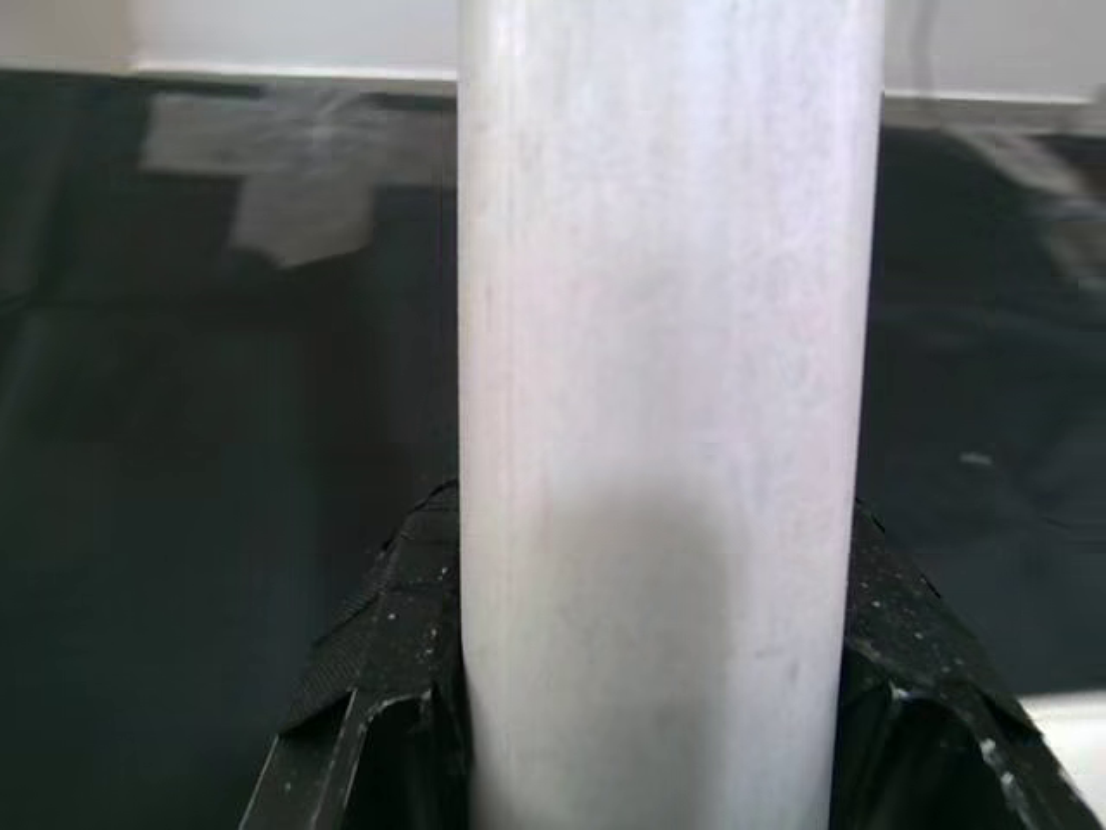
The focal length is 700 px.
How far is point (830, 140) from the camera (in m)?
0.056
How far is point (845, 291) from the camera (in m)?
0.058
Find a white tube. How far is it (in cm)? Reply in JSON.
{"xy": [669, 156], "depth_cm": 5.4}
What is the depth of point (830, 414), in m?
0.059
